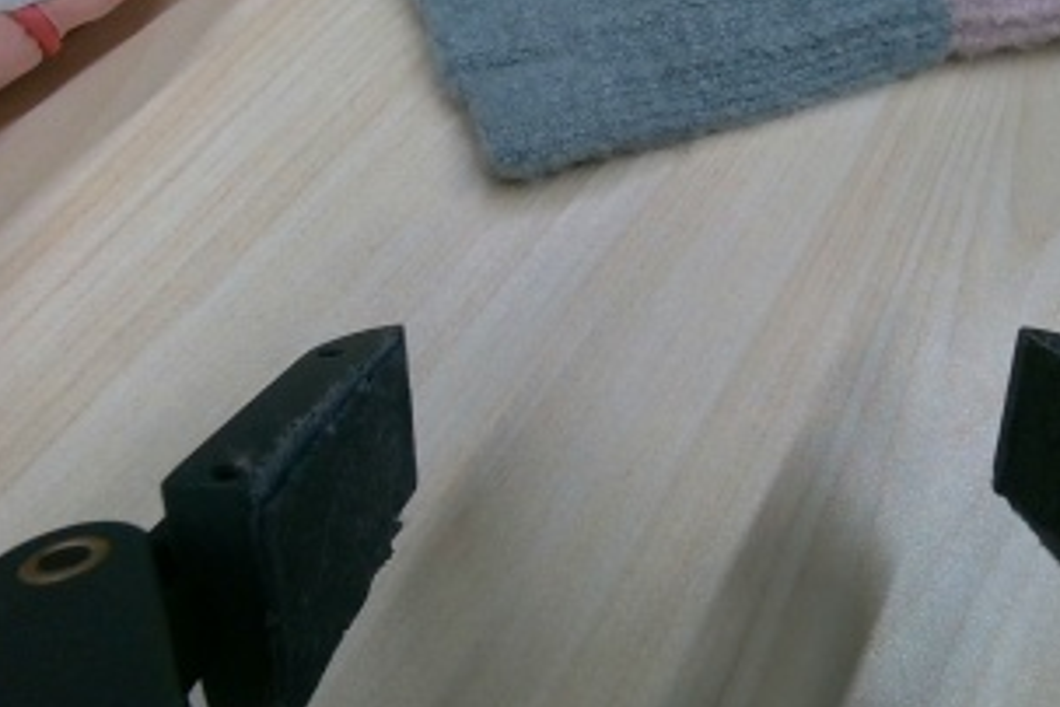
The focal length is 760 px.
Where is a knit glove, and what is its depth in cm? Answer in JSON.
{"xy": [704, 8], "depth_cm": 14.9}
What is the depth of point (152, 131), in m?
0.14
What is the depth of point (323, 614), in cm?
7.0
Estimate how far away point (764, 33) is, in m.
0.15
